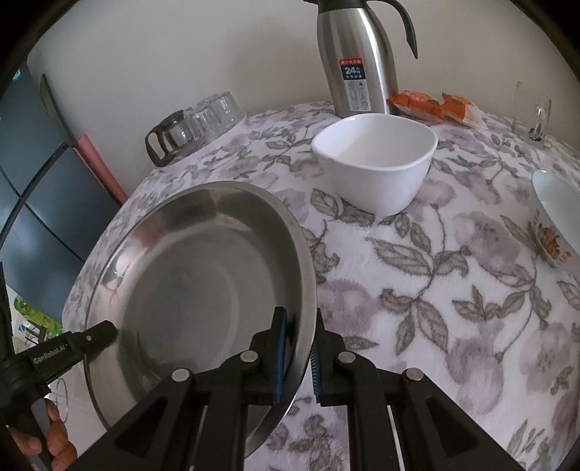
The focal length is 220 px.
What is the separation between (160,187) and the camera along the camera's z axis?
41.2cm

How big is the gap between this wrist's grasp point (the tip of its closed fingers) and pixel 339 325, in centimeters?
4.0

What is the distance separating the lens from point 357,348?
0.137 m

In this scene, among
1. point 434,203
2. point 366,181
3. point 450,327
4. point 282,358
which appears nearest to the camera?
point 282,358

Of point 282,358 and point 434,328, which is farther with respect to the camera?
point 434,328

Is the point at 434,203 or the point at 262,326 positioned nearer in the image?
the point at 262,326

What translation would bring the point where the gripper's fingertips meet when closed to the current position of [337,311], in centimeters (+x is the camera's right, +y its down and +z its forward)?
(3.0, 0.5, 2.8)

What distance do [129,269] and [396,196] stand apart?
0.928ft

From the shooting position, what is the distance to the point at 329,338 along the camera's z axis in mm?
91

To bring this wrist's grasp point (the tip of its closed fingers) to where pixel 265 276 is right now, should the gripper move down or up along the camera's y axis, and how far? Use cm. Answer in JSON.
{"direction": "up", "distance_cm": 2.0}

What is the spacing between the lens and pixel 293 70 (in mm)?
407

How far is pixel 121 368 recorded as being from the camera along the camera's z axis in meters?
0.149

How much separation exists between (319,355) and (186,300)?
0.150 meters

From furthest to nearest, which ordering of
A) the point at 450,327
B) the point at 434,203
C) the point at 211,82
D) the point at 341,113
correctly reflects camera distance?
1. the point at 211,82
2. the point at 341,113
3. the point at 434,203
4. the point at 450,327

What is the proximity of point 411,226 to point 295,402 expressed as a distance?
0.557 ft

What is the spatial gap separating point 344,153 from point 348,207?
0.213ft

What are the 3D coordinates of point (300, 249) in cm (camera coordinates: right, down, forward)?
(0.3, -0.3, 12.9)

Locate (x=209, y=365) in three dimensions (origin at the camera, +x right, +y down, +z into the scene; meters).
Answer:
(-0.065, 0.085, 0.149)

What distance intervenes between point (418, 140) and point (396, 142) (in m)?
0.031

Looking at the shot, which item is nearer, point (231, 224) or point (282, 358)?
point (282, 358)

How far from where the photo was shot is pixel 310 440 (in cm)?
10.7

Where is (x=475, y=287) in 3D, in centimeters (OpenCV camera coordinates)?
(14.0, 2.5, 12.9)

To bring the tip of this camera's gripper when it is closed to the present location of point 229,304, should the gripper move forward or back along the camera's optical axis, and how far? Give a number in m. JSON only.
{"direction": "forward", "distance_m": 0.041}

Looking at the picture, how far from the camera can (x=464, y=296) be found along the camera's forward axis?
0.425 feet

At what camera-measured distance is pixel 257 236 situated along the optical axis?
18.3cm

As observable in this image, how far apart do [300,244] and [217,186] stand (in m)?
0.105

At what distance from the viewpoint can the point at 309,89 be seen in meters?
0.442
